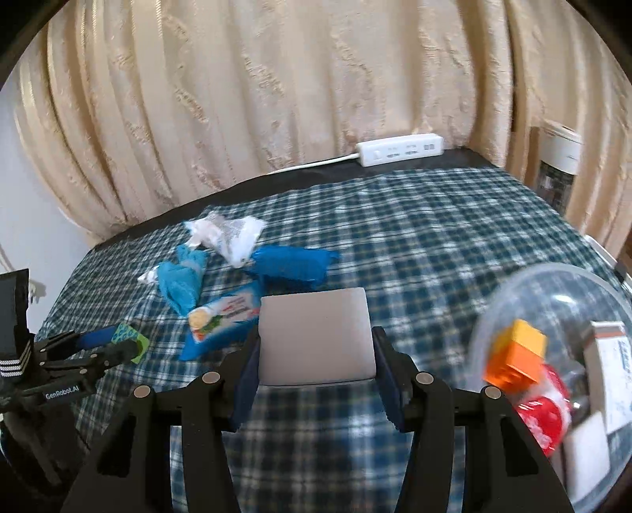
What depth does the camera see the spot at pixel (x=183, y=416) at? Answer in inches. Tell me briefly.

Roughly 2.0 inches from the viewpoint.

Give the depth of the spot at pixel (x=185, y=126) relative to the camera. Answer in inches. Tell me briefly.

Around 15.0 inches.

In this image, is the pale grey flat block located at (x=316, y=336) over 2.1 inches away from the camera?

yes

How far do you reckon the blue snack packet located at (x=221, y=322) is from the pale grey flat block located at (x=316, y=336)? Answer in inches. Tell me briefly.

It's about 5.2 inches.

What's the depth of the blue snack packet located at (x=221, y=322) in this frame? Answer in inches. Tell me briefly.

I'd estimate 7.9 inches.

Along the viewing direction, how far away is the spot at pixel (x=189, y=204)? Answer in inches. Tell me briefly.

The camera is 19.9 inches from the spot at pixel (x=189, y=204).

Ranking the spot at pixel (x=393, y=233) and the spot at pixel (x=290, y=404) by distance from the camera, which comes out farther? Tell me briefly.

My answer is the spot at pixel (x=393, y=233).

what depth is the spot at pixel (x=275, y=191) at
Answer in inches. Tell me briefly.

Roughly 16.9 inches.

